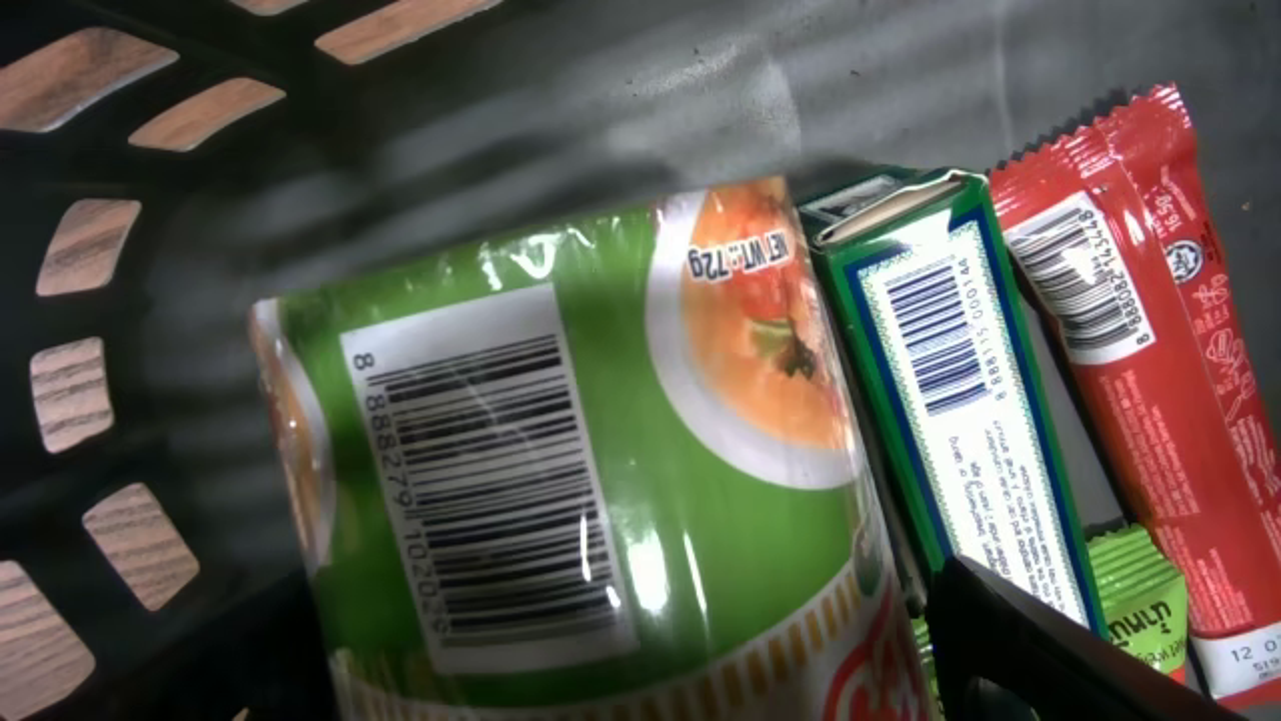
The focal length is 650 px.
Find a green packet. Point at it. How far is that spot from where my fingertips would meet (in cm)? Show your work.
Where the fingertips would meet: at (635, 592), depth ~ 9.5 cm
Green packet: at (905, 231), depth ~ 9.1 cm
Forward = object depth - fingertip depth = 9.1 - 9.5 = -0.4 cm
Right of the fingertips ~ 3.8 cm
Down from the fingertips ~ -5.2 cm
Total distance = sqrt(forward**2 + right**2 + down**2) = sqrt((-0.4)**2 + 3.8**2 + (-5.2)**2) = 6.5 cm
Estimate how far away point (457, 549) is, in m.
0.065
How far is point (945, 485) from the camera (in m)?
0.104
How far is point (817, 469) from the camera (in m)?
0.071
